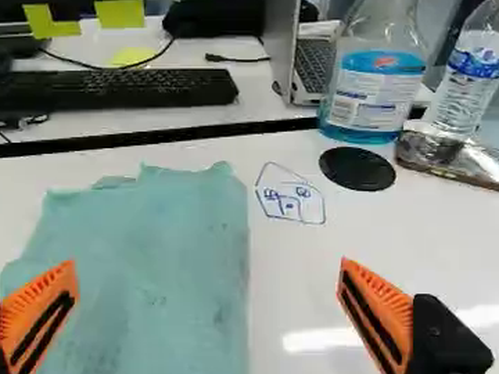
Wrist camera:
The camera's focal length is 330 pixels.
grip width for the small blue drawing at pixel 290,194 ... 7.6 cm.
the keyboard at pixel 86,89 camera depth ... 50.5 cm.
the black disc at pixel 358,168 distance from viewpoint ... 40.9 cm.
greater camera distance (the small blue drawing at pixel 290,194, the green towel at pixel 150,299) ... The small blue drawing.
the spray bottle at pixel 383,31 depth value ... 37.0 cm.
